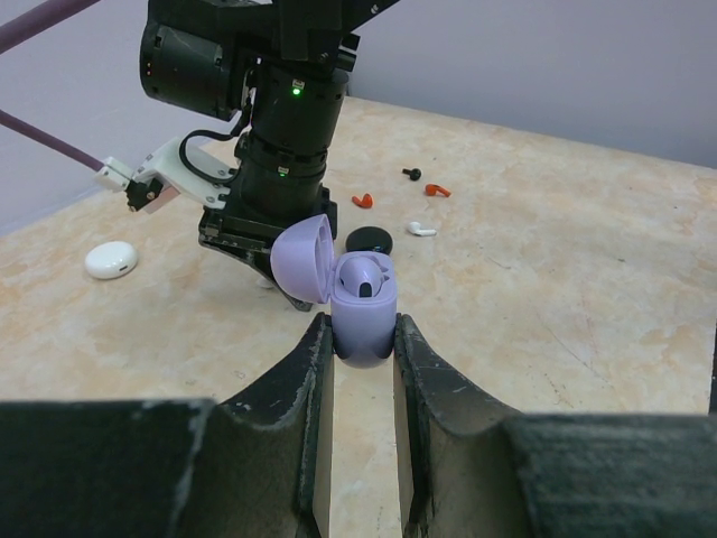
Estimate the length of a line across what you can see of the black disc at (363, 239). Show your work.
Real span ≈ 4.7 cm
Edge pixels: (347, 238), (392, 241)
Apparent span = sqrt((392 - 347)^2 + (241 - 238)^2) = 45 px
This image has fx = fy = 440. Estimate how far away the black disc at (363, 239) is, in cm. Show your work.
Depth = focal length * real span / apparent span = 440 * 4.7 / 45 = 46.0 cm
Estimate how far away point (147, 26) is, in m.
0.251
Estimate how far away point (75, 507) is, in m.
0.031
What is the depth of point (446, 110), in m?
0.829
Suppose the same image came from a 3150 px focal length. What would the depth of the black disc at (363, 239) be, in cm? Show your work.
Depth = focal length * real span / apparent span = 3150 * 4.7 / 45 = 329.0 cm
